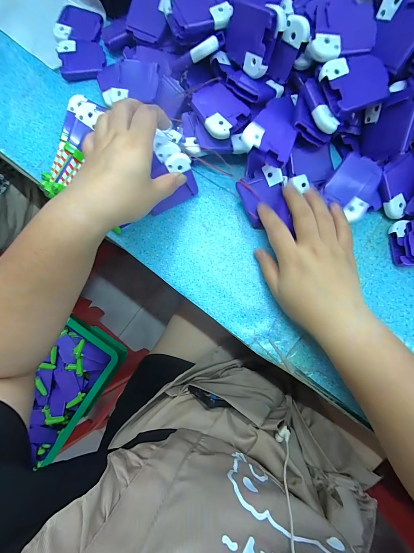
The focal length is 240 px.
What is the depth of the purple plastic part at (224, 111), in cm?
26.8
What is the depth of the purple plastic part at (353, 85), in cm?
23.9
